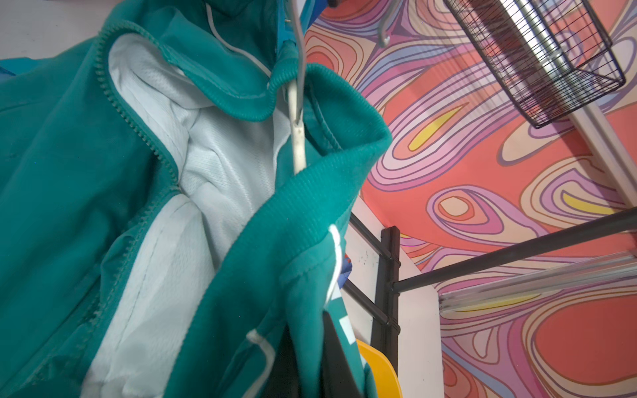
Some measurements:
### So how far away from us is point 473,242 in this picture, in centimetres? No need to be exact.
Approximately 63 centimetres

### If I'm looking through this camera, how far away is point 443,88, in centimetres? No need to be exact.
Approximately 51 centimetres

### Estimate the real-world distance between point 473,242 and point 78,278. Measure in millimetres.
Approximately 780 millimetres

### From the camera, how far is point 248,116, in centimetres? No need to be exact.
Approximately 14 centimetres

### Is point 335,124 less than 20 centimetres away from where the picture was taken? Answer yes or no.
Yes

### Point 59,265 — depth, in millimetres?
Approximately 115 millimetres

